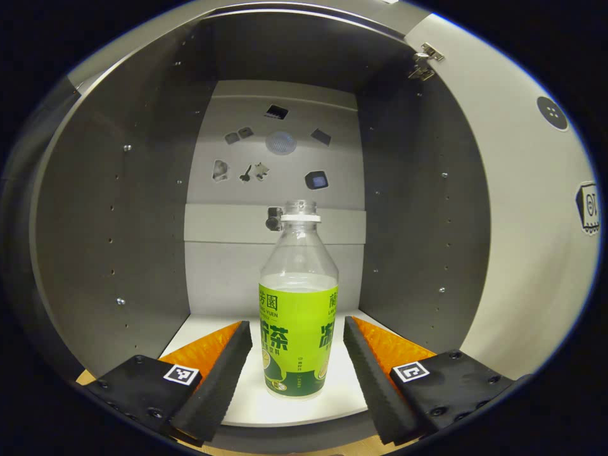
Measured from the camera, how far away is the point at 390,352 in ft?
0.269

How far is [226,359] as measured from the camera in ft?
0.265

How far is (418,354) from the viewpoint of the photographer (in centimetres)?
7.3

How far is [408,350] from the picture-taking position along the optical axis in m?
0.080

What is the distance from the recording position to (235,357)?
9.5 cm

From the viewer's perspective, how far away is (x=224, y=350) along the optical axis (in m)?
0.091
